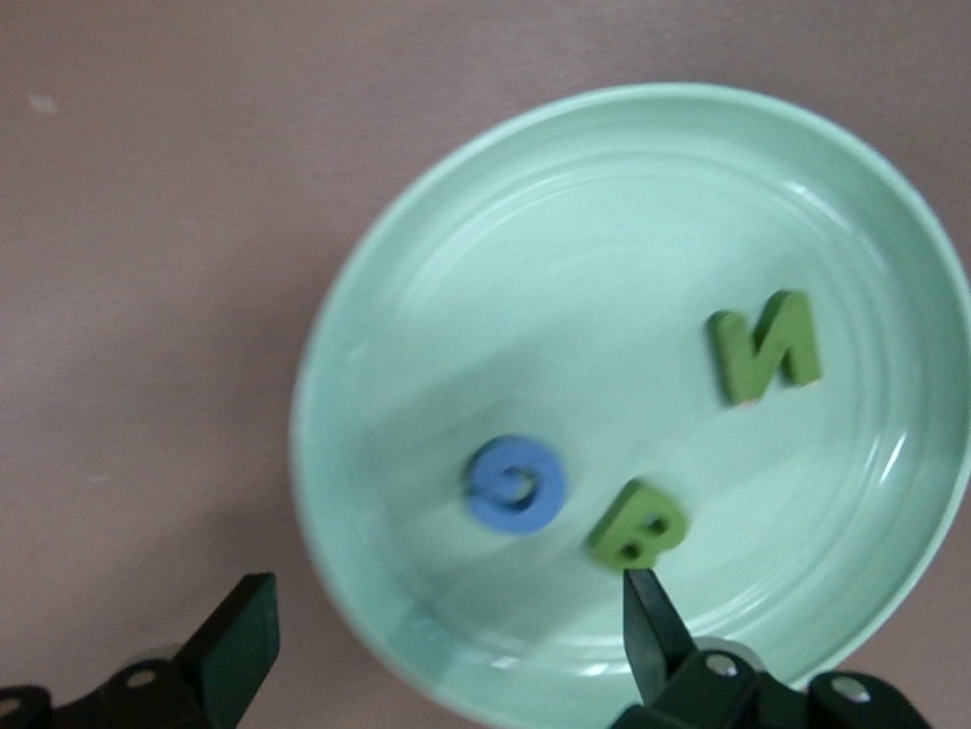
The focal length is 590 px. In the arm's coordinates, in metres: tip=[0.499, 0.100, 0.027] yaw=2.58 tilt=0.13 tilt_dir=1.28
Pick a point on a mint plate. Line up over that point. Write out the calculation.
Mint plate: at (636, 395)
Going straight down, the gripper lands at: (451, 531)
Error right in the image ≈ 0.059 m
Error up in the image ≈ 0.043 m
Image right, in the arm's axes = (cos(yaw), sin(yaw)) = (cos(2.58), sin(2.58)) = (-0.846, 0.533)
Image up, in the arm's axes = (-sin(yaw), cos(yaw)) = (-0.533, -0.846)
Move = error right · image right + error up · image up = 0.059 · (-0.846, 0.533) + 0.043 · (-0.533, -0.846) = (-0.073, -0.005) m
Target = tip + move = (0.499, 0.100) + (-0.073, -0.005) = (0.426, 0.095) m
Length of the move = √((-0.073)² + (-0.005)²) = 0.073 m
Lined up already (within 0.02 m)? 0.073 ≥ 0.02, so no
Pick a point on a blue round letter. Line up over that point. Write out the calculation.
Blue round letter: at (516, 486)
Going straight down, the gripper lands at: (451, 531)
Error right in the image ≈ 0.021 m
Error up in the image ≈ 0.016 m
Image right, in the arm's axes = (cos(yaw), sin(yaw)) = (cos(2.58), sin(2.58)) = (-0.846, 0.533)
Image up, in the arm's axes = (-sin(yaw), cos(yaw)) = (-0.533, -0.846)
Move = error right · image right + error up · image up = 0.021 · (-0.846, 0.533) + 0.016 · (-0.533, -0.846) = (-0.026, -0.002) m
Target = tip + move = (0.499, 0.100) + (-0.026, -0.002) = (0.473, 0.098) m
Length of the move = √((-0.026)² + (-0.002)²) = 0.026 m
Lined up already (within 0.02 m)? 0.026 ≥ 0.02, so no
